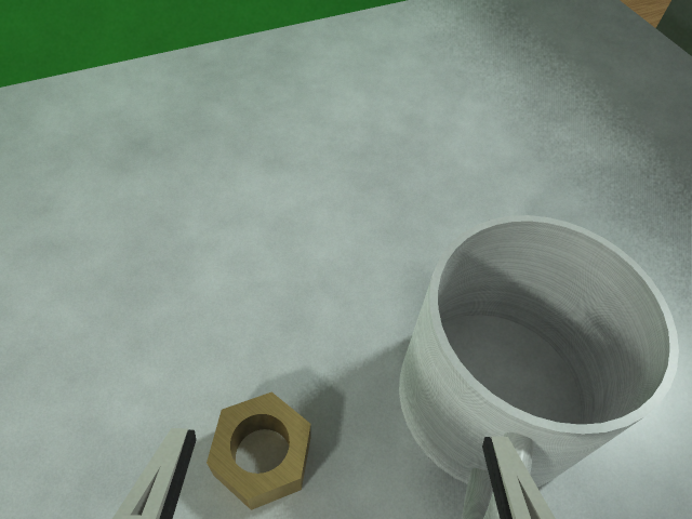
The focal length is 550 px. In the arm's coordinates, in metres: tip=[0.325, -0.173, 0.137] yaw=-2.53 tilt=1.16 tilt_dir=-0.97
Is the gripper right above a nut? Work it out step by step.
Nut: at (243, 426)
Spot straight below the gripper: (328, 512)
Gap right in the picture ≈ -0.037 m
Gap up in the picture ≈ 0.031 m
Picture right, in the arm's axes = (cos(yaw), sin(yaw)) = (cos(-2.53), sin(-2.53)) = (-0.819, -0.574)
Picture up, in the arm's axes = (-sin(yaw), cos(yaw)) = (0.574, -0.819)
Move = gap right × picture right + gap up × picture up = -0.037 × (-0.819, -0.574) + 0.031 × (0.574, -0.819) = (0.048, -0.004) m
Goal = tip + move = (0.325, -0.173) + (0.048, -0.004) = (0.373, -0.177) m
Length of the move = √(0.048² + (-0.004)²) = 0.048 m
Lined up (within 0.02 m)? 0.048 ≥ 0.02, so no
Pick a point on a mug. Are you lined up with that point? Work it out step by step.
Mug: at (533, 350)
Spot straight below the gripper: (328, 512)
Gap right in the picture ≈ 0.101 m
Gap up in the picture ≈ 0.077 m
Picture right, in the arm's axes = (cos(yaw), sin(yaw)) = (cos(-2.53), sin(-2.53)) = (-0.819, -0.574)
Picture up, in the arm's axes = (-sin(yaw), cos(yaw)) = (0.574, -0.819)
Move = gap right × picture right + gap up × picture up = 0.101 × (-0.819, -0.574) + 0.077 × (0.574, -0.819) = (-0.039, -0.121) m
Goal = tip + move = (0.325, -0.173) + (-0.039, -0.121) = (0.286, -0.294) m
Length of the move = √((-0.039)² + (-0.121)²) = 0.127 m
Lined up (within 0.02 m)? 0.127 ≥ 0.02, so no
